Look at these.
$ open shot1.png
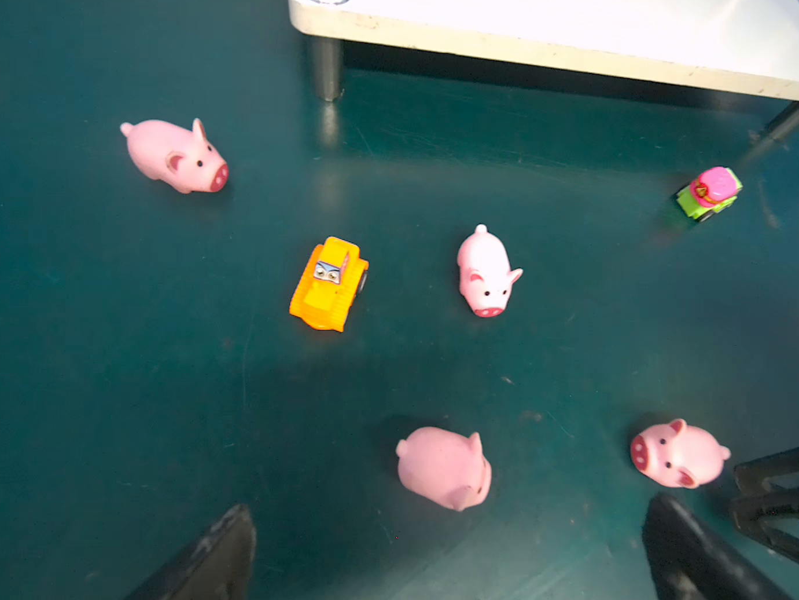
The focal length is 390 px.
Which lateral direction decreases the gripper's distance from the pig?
left
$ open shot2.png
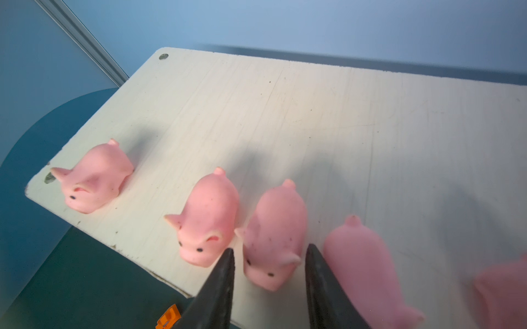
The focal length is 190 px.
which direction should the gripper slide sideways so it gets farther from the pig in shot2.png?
right
